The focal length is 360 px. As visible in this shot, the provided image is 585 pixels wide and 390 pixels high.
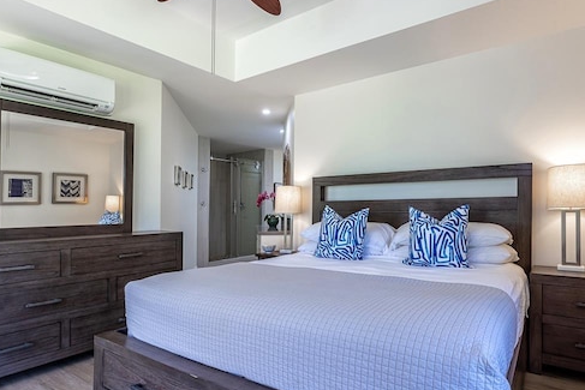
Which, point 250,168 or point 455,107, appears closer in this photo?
point 455,107

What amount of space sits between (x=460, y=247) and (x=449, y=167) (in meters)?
0.99

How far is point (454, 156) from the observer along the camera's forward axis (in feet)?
10.1

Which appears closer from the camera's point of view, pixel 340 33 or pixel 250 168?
pixel 340 33

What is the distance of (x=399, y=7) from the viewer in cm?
254

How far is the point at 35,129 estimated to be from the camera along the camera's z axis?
293cm

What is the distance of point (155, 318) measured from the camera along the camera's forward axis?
177cm

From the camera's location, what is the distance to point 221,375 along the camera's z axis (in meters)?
1.46

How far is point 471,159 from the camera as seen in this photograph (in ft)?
9.80

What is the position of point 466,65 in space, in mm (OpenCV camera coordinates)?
(1480, -1095, 3020)

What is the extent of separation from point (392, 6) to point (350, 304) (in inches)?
86.0

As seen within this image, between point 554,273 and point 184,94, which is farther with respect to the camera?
point 184,94

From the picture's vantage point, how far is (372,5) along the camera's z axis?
2.68m

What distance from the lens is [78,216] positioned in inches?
124

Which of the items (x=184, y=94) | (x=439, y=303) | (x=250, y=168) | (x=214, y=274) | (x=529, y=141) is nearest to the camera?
(x=439, y=303)

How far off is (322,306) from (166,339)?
0.82m

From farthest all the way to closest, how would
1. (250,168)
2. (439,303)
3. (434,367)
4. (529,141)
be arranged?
1. (250,168)
2. (529,141)
3. (439,303)
4. (434,367)

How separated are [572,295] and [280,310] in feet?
6.45

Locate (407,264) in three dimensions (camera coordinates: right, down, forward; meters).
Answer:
(0.80, 0.49, 2.45)

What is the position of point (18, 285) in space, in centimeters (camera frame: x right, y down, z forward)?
(-174, 58, 242)

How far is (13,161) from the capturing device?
2.82 m

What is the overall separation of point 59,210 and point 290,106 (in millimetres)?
2715

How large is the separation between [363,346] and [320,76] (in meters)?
2.88
